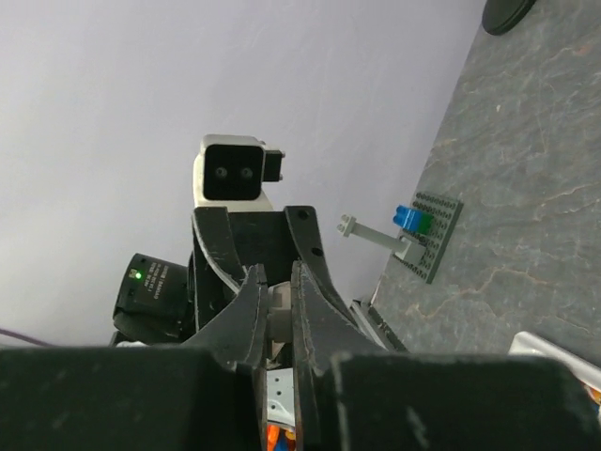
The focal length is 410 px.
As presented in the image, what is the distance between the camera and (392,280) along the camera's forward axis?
2.382ft

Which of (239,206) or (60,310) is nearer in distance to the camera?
(239,206)

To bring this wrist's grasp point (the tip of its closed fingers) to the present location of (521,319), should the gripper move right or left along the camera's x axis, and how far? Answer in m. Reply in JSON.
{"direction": "right", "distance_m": 0.239}

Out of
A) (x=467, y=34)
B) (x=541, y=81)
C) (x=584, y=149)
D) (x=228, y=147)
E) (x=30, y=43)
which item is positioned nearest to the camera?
(x=228, y=147)

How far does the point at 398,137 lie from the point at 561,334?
1.583 ft

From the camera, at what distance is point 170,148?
0.727 m

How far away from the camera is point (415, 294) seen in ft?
2.106

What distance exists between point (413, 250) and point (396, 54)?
368 millimetres

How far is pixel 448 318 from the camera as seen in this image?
1.798 ft

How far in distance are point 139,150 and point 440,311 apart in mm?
568

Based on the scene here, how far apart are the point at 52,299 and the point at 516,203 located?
0.801 metres

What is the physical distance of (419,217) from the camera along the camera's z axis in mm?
636

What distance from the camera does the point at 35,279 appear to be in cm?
74.6

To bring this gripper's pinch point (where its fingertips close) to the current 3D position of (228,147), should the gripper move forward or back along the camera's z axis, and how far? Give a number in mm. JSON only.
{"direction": "forward", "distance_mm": 122}

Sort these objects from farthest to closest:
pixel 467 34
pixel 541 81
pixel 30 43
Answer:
pixel 467 34 > pixel 30 43 > pixel 541 81

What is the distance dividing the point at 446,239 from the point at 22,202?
729 mm

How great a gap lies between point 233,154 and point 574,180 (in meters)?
0.357

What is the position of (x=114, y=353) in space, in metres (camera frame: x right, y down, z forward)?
(-0.016, 0.011, 0.033)

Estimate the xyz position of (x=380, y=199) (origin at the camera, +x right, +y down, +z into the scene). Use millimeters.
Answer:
(157, -51, 805)

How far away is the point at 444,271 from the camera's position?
1.919 ft

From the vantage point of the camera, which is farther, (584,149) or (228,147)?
(584,149)

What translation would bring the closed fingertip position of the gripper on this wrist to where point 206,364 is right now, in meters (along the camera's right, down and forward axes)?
(-0.001, -0.006, -0.116)

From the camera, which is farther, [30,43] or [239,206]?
[30,43]

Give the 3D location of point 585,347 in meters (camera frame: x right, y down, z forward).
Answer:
(0.248, 0.106, 0.359)

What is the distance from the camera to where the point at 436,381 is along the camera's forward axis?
3.2 cm

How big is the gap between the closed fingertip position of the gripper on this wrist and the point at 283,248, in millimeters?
113

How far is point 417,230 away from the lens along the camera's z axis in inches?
25.17
